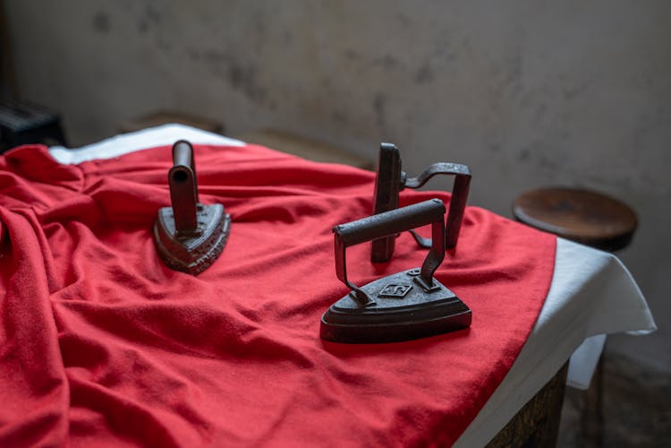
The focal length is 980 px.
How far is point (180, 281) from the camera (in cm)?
175.4
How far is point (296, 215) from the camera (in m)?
2.018
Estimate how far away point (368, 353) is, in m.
1.598
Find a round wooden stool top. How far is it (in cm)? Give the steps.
Location: (578, 216)
Opposite edges: (514, 202), (635, 228)
Size in the image = √((635 − 514)² + (228 − 202)²) = 124 px
Real size ≈ 31.0 cm
Depth = focal length × real size ÷ size in the image = 980 × 31.0 ÷ 124 = 245.0 cm
